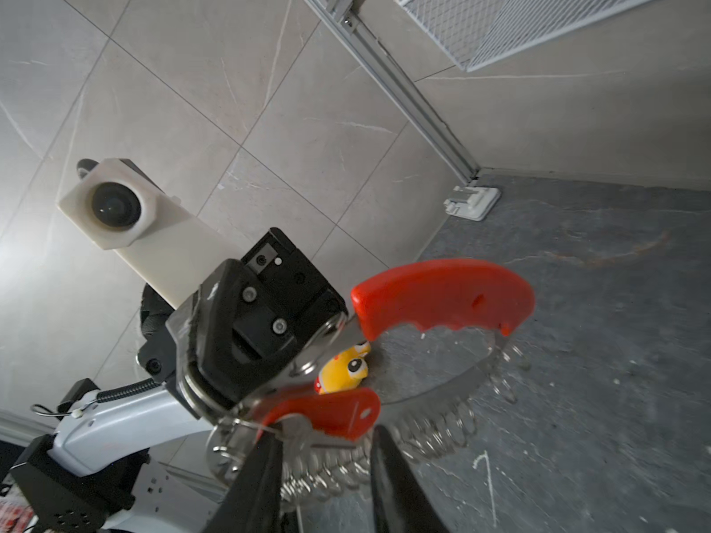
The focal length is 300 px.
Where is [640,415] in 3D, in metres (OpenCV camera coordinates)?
(0.267, 0.132, 0.311)

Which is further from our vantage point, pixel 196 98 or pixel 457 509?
pixel 196 98

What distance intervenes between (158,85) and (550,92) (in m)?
0.62

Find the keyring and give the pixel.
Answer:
(450, 385)

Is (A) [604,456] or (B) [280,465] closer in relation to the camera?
(B) [280,465]

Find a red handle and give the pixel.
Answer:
(330, 413)

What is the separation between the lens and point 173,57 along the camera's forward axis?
49.9 centimetres

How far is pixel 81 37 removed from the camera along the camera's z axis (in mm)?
450

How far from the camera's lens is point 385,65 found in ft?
1.97

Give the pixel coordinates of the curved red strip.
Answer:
(441, 295)

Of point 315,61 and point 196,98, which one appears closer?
point 196,98

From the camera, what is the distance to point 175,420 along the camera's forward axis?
0.26 metres

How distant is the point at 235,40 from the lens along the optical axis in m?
0.52

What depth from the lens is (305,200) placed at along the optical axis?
0.65 meters

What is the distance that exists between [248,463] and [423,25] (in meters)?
0.33

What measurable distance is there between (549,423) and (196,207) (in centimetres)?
64.8

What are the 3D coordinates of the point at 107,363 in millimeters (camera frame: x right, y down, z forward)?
(-550, 201, 609)

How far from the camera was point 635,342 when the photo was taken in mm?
343

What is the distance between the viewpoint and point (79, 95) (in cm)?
46.9

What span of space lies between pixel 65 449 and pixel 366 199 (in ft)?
2.00
